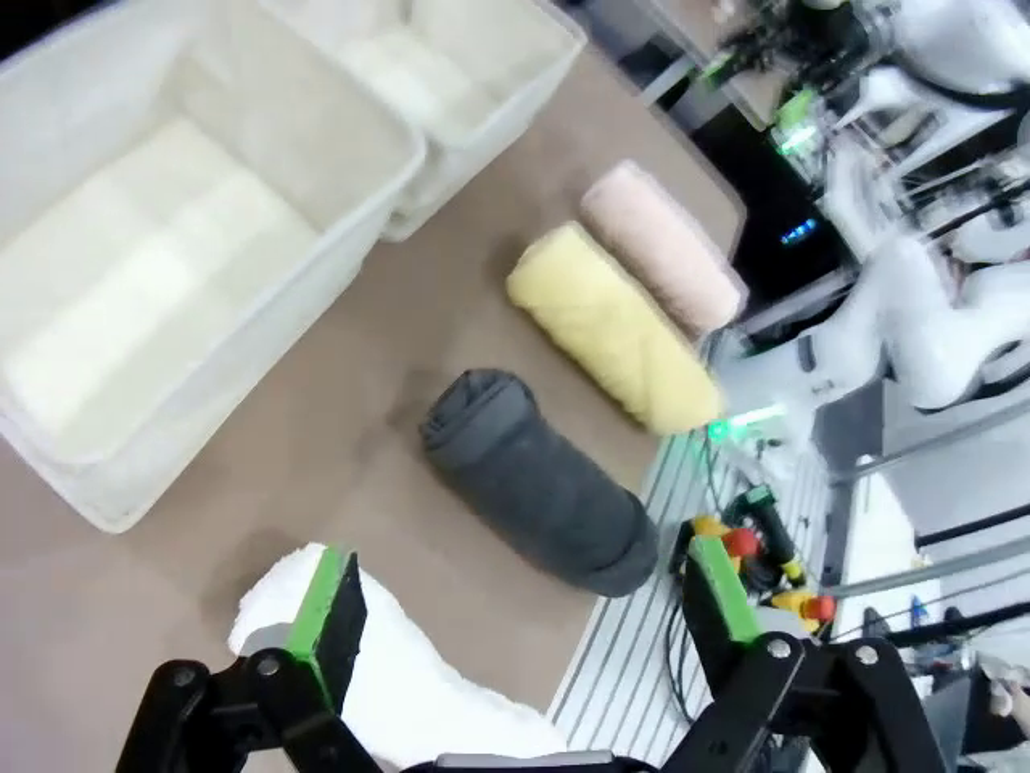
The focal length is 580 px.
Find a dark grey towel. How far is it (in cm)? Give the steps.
Location: (552, 503)
Endpoints: (499, 531), (579, 451)
Size in pixels = sqrt((579 - 499)**2 + (531 - 451)**2) = 113 px
Physical size ~ 8.0 cm
Distance = focal length * physical size / size in pixels = 580 * 8.0 / 113 = 41.1 cm
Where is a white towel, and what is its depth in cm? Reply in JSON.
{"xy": [412, 709], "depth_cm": 27.9}
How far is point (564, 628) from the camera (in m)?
0.43
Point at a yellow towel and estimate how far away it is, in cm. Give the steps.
Location: (599, 314)
Endpoints: (529, 247), (705, 422)
Size in pixels = sqrt((705 - 529)**2 + (422 - 247)**2) = 248 px
Physical size ~ 22.5 cm
Distance = focal length * physical size / size in pixels = 580 * 22.5 / 248 = 52.6 cm
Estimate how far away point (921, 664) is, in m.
0.91
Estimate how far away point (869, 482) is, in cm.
105.5
